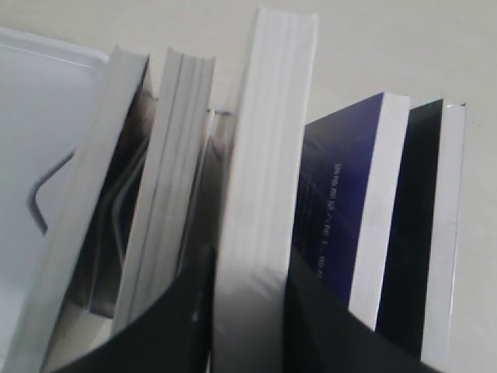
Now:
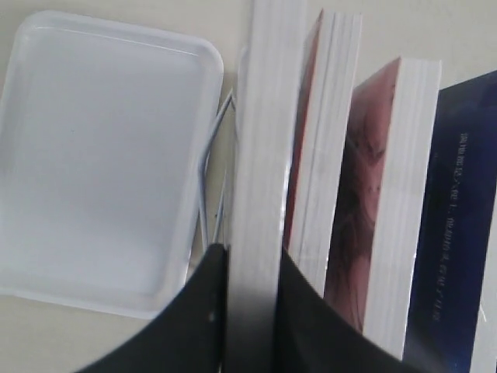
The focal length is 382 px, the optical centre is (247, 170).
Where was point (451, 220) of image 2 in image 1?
[322, 259]
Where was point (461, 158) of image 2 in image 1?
[333, 191]
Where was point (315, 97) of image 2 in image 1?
[160, 118]
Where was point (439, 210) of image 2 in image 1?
[314, 247]
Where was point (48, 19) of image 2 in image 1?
out of view
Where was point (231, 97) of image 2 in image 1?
hidden
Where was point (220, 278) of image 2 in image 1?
on the gripper
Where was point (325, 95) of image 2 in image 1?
[172, 116]
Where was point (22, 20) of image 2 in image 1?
out of view
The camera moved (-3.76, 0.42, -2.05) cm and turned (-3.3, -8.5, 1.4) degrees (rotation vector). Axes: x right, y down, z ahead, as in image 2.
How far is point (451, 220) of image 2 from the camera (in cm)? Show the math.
In image 1: (322, 259)
Lens distortion: small
Corrected for the turn = (322, 259) rotated by (3.3, 8.5, -1.4) degrees = (384, 237)
Disparity in x = 384 − 451 = -67 px
Pixels from centre = 384 − 247 = 137 px
Depth = (focal length × move right − pixels from centre × move ahead) / disparity = (382 × (-3.76) − 137 × (-2.05)) / (-67) = (-1436.32 − (-280.85)) / (-67) = -1155.47 / (-67) = 17.2 cm
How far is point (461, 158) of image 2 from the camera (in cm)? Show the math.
In image 1: (333, 191)
Lens distortion: small
Corrected for the turn = (333, 191) rotated by (3.3, 8.5, -1.4) degrees = (395, 166)
Disparity in x = 395 − 461 = -66 px
Pixels from centre = 395 − 247 = 148 px
Depth = (focal length × move right − pixels from centre × move ahead) / disparity = (382 × (-3.76) − 148 × (-2.05)) / (-66) = (-1436.32 − (-303.4)) / (-66) = -1132.92 / (-66) = 17.2 cm
